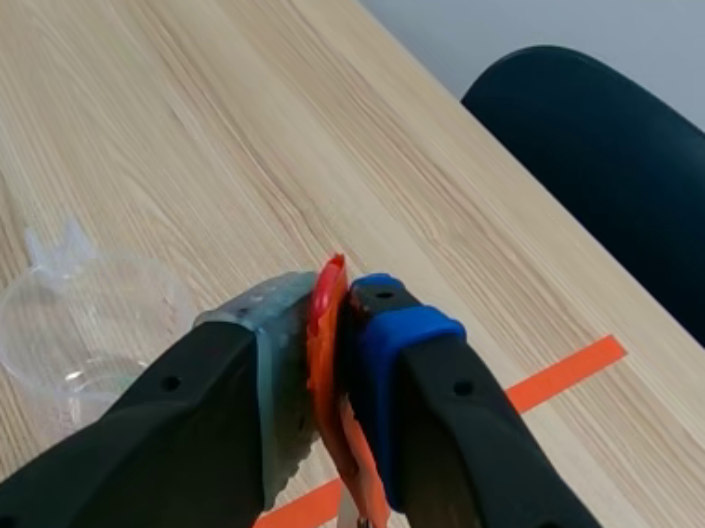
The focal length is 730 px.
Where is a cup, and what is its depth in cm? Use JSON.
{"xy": [84, 320], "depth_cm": 45.1}
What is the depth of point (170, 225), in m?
0.517
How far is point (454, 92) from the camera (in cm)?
101.5
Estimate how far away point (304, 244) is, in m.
0.535
